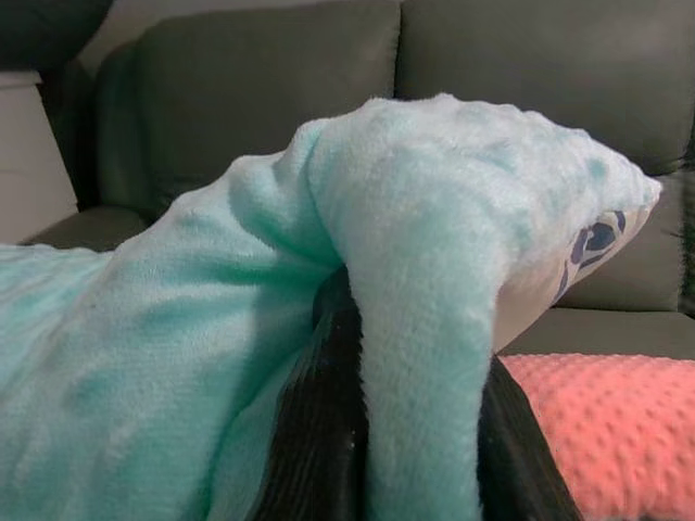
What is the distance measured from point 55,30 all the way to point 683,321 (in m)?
1.309

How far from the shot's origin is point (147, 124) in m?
0.919

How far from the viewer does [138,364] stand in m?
0.087

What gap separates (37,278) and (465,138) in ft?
0.572

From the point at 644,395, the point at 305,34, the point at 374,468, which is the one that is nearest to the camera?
the point at 374,468

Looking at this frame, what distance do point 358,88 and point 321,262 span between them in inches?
31.74

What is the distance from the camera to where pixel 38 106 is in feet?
2.982

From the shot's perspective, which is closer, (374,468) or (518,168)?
(374,468)

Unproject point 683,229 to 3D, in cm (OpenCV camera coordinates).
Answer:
(64.6, -5.6, 84.1)

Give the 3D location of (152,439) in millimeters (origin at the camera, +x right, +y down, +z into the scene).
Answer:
(-35, 33, 79)

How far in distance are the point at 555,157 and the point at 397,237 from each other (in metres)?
0.071

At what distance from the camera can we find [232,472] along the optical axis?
77 mm

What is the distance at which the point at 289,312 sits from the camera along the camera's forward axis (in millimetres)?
101

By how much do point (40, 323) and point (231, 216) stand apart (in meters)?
0.084

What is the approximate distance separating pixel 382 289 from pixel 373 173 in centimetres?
2.7

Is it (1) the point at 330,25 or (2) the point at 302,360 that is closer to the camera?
(2) the point at 302,360

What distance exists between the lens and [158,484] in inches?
3.01

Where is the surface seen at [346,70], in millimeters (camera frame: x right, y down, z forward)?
(-1, -358, 832)

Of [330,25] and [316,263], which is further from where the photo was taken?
[330,25]

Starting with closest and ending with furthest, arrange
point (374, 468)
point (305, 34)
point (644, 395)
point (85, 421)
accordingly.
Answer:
1. point (374, 468)
2. point (85, 421)
3. point (644, 395)
4. point (305, 34)

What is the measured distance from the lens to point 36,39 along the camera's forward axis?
815 mm

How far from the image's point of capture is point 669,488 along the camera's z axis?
1.238 ft

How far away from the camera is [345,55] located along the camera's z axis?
83.2 cm
